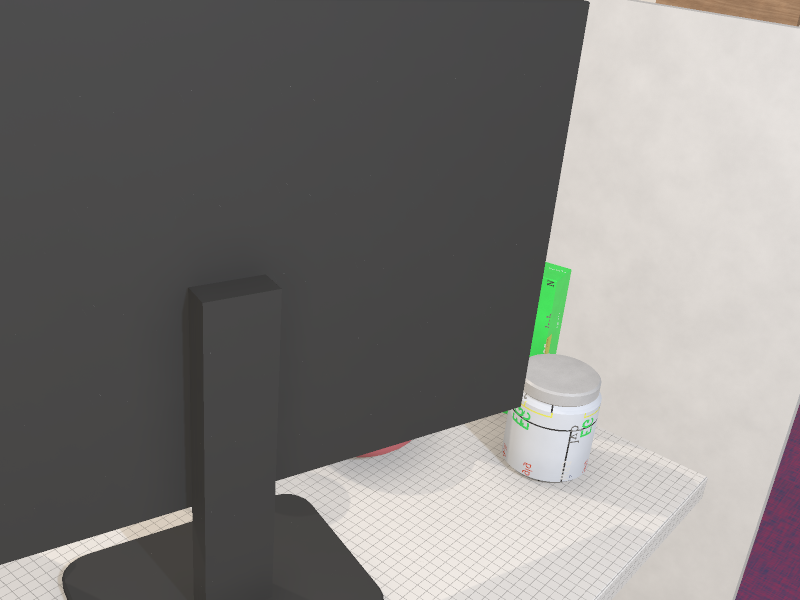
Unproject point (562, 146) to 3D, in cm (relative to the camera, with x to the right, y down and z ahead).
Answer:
(13.1, -12.3, 71.2)

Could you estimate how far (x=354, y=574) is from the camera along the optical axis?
0.733 metres

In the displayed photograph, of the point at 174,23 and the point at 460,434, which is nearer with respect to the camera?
the point at 174,23

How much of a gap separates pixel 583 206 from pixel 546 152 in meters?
0.558

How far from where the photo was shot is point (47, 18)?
46.6cm

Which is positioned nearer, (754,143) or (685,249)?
(754,143)

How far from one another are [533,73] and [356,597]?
0.432m

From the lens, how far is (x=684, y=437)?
124.6cm

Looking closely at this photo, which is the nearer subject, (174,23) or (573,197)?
(174,23)

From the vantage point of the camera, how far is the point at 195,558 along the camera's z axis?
668 mm

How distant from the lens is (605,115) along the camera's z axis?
1184 millimetres

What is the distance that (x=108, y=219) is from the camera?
0.529 m

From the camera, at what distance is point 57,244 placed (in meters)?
0.518

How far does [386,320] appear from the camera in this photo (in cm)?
68.5

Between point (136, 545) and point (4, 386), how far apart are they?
0.841ft

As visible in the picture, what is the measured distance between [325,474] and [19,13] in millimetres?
533

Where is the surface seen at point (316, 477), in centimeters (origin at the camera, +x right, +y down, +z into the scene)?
(-8.1, 17.2, 86.1)
